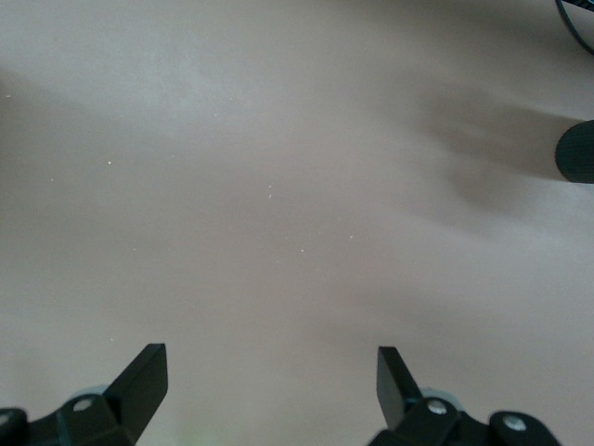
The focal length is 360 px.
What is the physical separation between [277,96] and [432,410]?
0.529m

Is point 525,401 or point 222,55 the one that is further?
point 525,401

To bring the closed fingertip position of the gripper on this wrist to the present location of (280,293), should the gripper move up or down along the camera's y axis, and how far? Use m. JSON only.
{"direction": "down", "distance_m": 0.056}

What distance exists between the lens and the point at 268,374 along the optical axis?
62.9cm

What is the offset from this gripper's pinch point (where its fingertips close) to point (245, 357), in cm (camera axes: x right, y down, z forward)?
(-8.3, 17.2, 46.1)

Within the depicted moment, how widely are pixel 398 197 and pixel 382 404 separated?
0.472 meters

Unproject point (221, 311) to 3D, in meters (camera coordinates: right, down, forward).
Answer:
(-0.133, 0.149, 0.614)

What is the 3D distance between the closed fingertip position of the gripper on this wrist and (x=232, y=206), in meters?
0.444

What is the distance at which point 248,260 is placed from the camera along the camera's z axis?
600 millimetres

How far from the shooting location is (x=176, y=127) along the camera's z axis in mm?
572

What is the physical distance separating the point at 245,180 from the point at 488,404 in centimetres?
57.4

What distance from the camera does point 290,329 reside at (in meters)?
0.616

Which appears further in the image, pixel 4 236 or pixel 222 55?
pixel 4 236

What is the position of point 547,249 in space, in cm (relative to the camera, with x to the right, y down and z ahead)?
(40.8, 4.1, 58.6)

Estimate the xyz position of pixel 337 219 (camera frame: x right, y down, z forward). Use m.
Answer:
(0.062, -0.008, 0.587)

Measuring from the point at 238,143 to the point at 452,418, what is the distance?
0.527 m

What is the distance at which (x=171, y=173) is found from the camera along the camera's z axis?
58.2 cm

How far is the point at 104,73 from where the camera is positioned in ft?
1.846

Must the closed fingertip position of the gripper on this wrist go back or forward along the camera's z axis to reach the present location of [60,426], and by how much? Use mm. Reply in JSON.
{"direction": "back", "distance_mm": 64}

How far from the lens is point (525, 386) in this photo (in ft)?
2.036

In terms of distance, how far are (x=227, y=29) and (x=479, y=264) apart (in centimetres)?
55.0

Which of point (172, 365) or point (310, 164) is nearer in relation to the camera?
point (310, 164)

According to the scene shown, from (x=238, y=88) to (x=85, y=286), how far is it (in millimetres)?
424

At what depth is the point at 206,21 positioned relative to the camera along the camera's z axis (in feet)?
1.799

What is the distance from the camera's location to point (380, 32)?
545 millimetres
